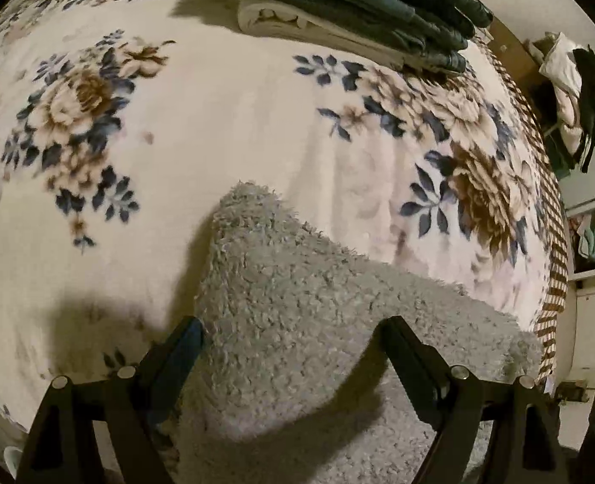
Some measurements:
| distance between the spot at pixel (223, 29) and the floral blanket at (204, 127) | 14.9 centimetres |
| estimated depth of the floral blanket at (204, 127) | 17.4 centimetres |
| range to the spot at pixel (125, 121) | 15.6 centimetres |
| the spot at pixel (464, 107) observed depth | 28.1 centimetres |
| dist the spot at pixel (464, 107) to the spot at pixel (221, 146) | 33.8 centimetres |
